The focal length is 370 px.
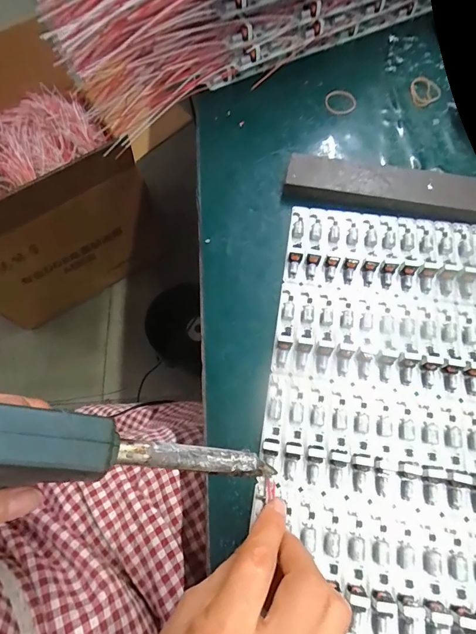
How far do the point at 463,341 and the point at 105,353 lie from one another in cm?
92.9

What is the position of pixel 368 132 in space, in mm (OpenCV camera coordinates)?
(123, -174, 352)

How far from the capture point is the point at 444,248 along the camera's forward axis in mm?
301

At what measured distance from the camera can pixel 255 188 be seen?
33.3cm

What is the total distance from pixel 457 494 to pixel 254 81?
40.5 centimetres

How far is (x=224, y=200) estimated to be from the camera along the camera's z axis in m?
0.330

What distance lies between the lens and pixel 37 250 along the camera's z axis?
2.757 feet

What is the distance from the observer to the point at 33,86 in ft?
2.657

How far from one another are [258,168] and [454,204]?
6.59 inches

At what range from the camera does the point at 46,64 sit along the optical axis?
739 mm

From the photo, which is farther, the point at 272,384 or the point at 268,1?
the point at 268,1

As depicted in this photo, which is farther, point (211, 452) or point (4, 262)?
point (4, 262)

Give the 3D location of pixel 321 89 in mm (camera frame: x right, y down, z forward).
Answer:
(83, -225, 369)

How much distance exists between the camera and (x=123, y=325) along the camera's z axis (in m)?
1.052

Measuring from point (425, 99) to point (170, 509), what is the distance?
0.443 m

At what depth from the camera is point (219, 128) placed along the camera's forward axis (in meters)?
0.361

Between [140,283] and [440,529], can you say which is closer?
[440,529]

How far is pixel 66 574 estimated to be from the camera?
0.914ft

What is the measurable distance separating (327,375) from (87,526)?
234 millimetres

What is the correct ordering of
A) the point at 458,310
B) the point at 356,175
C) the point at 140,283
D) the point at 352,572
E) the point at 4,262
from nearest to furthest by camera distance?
1. the point at 352,572
2. the point at 458,310
3. the point at 356,175
4. the point at 4,262
5. the point at 140,283

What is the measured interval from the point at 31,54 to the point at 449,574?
961 mm

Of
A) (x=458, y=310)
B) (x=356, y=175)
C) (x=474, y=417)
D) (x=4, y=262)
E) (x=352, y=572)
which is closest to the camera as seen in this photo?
(x=352, y=572)

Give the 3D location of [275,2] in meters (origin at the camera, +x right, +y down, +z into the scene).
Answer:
(0.034, -0.285, 0.338)
